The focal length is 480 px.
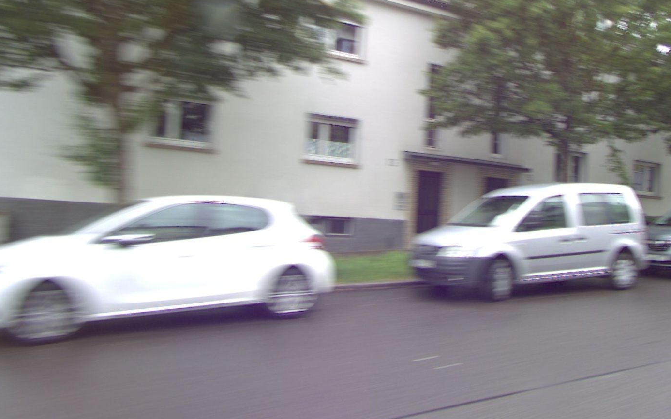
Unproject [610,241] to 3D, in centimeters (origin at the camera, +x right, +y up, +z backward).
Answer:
(470, -53, -790)

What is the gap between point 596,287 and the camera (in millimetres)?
7782

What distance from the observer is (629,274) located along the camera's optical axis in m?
8.07

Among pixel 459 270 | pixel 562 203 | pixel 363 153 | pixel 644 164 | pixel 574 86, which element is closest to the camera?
pixel 459 270

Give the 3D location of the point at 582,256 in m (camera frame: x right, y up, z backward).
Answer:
(4.09, -0.74, -7.68)

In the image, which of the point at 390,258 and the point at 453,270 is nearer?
the point at 453,270

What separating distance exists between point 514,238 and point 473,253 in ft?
2.63

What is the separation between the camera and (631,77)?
39.9 ft

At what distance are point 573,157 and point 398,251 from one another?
9414 millimetres

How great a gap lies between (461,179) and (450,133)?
1.39 m

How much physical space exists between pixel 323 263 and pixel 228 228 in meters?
1.31

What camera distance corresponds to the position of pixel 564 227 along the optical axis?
7592 millimetres

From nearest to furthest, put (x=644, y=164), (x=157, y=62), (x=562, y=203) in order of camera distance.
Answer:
(x=562, y=203) < (x=157, y=62) < (x=644, y=164)

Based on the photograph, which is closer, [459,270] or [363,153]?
[459,270]

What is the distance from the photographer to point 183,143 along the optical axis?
11469mm

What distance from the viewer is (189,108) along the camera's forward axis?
15426 millimetres

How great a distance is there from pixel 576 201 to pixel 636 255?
1.53 metres

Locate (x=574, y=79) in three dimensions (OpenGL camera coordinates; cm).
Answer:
(649, 338, -1242)

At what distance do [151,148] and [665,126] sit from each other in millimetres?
14909

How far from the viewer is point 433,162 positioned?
13863mm

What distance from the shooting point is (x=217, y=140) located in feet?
38.7

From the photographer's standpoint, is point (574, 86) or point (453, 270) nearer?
point (453, 270)

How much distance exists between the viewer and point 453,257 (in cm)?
706
